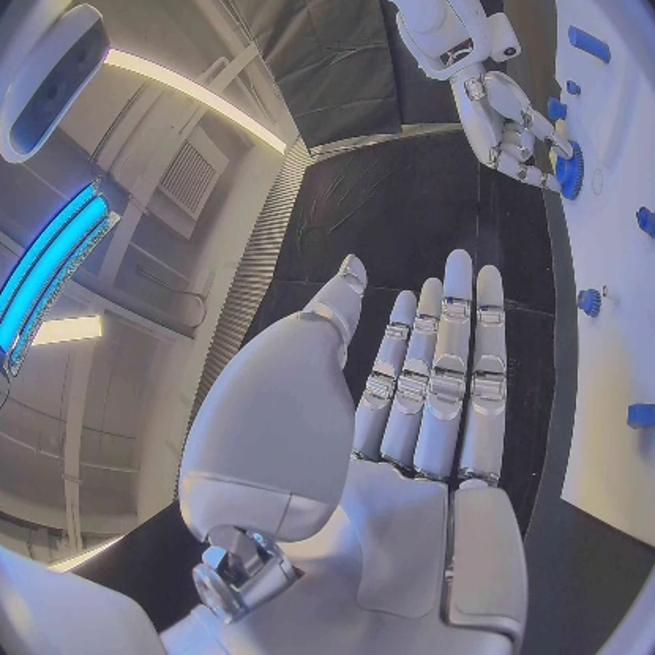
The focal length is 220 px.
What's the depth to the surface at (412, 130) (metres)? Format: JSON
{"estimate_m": 1.00}
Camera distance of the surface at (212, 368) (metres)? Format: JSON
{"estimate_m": 1.44}
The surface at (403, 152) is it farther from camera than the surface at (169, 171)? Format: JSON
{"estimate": false}
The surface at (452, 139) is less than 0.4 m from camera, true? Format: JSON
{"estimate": false}
